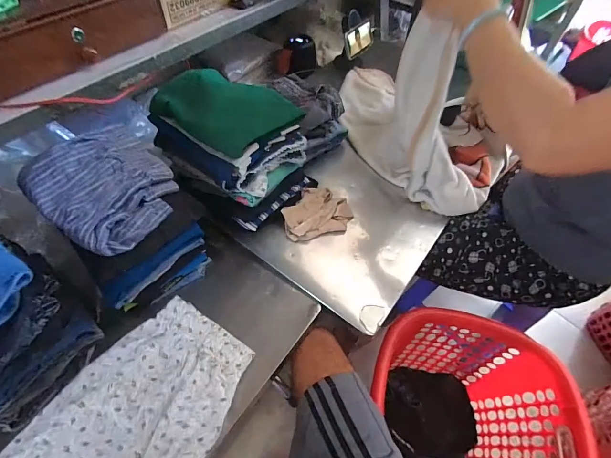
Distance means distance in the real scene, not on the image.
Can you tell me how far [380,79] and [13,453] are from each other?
46.17 inches

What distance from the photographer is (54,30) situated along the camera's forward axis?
0.51 metres

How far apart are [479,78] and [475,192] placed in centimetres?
28.9

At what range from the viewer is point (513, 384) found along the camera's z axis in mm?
779

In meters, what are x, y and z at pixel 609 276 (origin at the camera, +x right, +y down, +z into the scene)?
(0.614, 0.097, 0.636)

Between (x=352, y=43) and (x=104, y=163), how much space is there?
843 millimetres

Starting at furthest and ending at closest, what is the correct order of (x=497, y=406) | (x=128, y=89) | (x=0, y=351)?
1. (x=497, y=406)
2. (x=128, y=89)
3. (x=0, y=351)

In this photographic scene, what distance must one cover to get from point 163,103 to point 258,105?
0.591 ft

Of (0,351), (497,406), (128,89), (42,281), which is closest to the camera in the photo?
(0,351)

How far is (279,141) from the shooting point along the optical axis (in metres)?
0.61

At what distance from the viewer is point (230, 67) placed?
115.4cm

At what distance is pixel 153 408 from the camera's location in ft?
1.57

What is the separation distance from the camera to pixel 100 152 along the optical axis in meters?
0.54

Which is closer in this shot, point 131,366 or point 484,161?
point 131,366

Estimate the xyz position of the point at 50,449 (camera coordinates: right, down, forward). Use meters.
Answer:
(-0.366, 0.316, 0.452)

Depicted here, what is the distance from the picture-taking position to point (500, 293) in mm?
693

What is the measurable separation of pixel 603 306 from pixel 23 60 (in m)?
1.73

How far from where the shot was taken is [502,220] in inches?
28.44

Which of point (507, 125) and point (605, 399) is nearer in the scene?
point (507, 125)

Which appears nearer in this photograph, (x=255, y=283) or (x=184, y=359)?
(x=184, y=359)

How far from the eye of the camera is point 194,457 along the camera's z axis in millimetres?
452

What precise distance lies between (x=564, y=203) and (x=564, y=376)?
36.0 centimetres

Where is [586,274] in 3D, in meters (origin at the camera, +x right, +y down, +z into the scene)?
(0.561, 0.091, 0.629)
